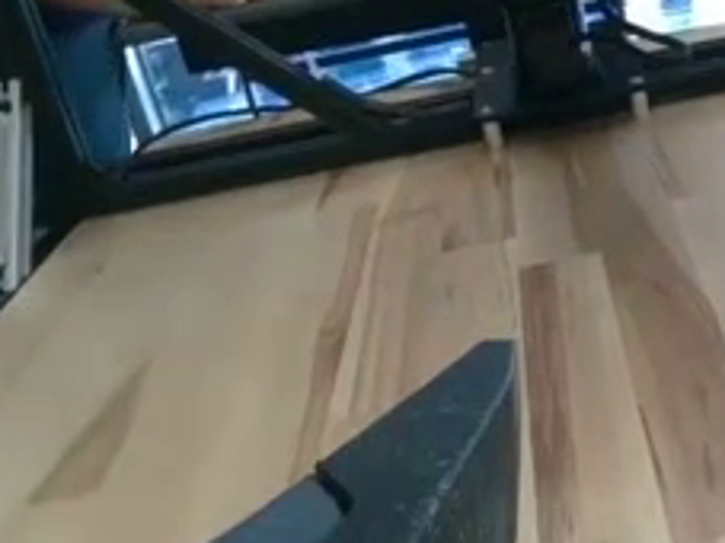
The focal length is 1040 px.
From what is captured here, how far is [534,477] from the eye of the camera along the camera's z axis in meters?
0.388

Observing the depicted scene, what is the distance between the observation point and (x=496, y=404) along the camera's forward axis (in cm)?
8.7

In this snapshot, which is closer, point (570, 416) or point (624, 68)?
point (570, 416)

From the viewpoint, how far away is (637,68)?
712 millimetres

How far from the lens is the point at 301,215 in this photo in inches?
27.61

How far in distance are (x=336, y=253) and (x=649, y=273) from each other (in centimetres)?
20.1

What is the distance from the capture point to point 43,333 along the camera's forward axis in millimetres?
638

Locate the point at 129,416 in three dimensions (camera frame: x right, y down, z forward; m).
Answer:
(-0.103, 0.066, 0.518)

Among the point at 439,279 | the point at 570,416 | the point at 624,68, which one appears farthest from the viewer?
the point at 624,68

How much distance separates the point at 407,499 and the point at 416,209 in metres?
0.592

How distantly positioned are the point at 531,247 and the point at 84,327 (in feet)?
0.840

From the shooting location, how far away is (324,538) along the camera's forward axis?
0.220ft

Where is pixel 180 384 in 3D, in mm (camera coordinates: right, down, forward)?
(-83, 54, 534)

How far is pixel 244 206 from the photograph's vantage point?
74.9cm

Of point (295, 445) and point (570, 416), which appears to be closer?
point (570, 416)

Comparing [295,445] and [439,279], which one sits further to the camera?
[439,279]

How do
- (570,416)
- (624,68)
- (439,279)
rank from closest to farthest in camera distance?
1. (570,416)
2. (439,279)
3. (624,68)

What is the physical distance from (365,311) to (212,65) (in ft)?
0.969

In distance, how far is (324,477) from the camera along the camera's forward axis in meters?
0.074

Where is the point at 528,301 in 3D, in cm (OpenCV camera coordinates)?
(8.3, 1.5, 51.2)

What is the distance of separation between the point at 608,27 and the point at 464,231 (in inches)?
8.63

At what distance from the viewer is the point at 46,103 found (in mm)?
780

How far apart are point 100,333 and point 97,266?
4.20 inches
